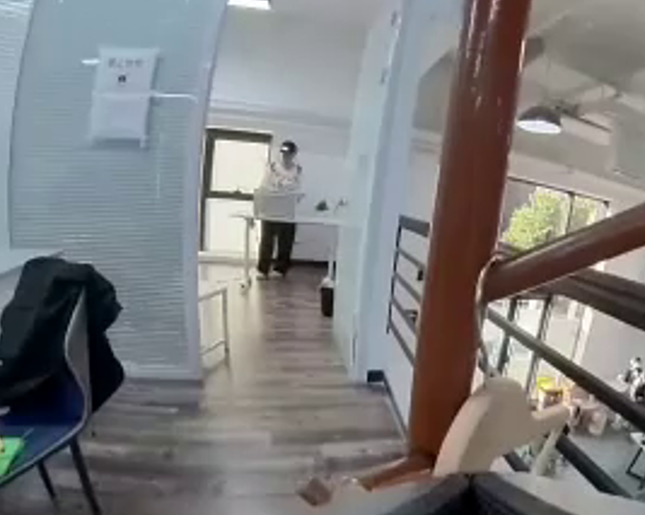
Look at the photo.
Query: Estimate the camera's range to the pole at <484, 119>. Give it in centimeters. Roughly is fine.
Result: 15 cm
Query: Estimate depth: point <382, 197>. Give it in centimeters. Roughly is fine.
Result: 201 cm
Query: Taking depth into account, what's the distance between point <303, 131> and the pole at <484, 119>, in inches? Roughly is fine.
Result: 188 in
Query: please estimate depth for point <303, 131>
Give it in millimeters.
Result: 4663 mm
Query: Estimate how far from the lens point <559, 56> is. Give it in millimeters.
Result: 3679 mm
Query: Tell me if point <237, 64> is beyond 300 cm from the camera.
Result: Yes
